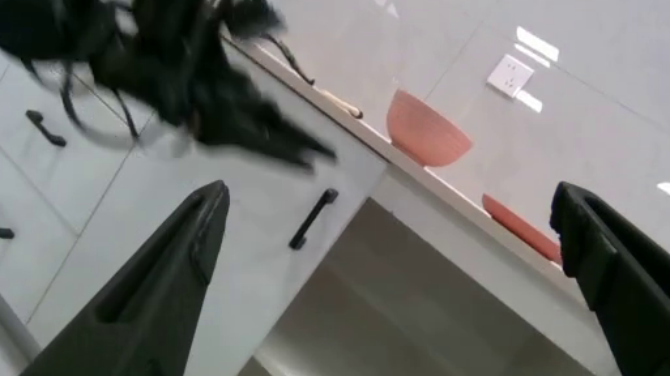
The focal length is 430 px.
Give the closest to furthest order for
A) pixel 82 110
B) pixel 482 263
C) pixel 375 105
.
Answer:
pixel 482 263
pixel 82 110
pixel 375 105

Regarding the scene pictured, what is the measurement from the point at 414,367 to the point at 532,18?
2.899ft

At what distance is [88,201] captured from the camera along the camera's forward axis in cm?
79.7

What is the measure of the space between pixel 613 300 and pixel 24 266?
3.383ft

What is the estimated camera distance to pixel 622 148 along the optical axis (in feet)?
3.134

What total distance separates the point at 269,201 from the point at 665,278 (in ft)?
1.898

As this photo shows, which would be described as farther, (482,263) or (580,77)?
(580,77)

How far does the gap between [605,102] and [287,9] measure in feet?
3.056

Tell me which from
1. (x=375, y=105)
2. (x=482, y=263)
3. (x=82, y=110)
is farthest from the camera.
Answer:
(x=375, y=105)

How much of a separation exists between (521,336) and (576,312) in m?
0.452

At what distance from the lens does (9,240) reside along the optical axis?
88.3 cm

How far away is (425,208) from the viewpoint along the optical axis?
0.542 metres

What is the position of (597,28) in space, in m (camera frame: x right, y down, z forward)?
(0.630, -0.385, 0.988)

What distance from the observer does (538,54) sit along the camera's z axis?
1.038m

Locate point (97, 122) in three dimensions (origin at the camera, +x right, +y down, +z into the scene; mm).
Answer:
(-432, -119, 800)

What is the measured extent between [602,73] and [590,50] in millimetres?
64

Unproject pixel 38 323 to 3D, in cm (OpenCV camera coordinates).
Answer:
(-57.0, 26.1, 83.5)

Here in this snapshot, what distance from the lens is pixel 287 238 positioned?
62.0 cm

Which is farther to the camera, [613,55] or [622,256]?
[613,55]

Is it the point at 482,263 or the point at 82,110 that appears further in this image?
the point at 82,110

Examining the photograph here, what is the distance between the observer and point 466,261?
517 mm

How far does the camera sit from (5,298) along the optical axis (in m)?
0.877

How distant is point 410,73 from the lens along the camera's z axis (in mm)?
1170
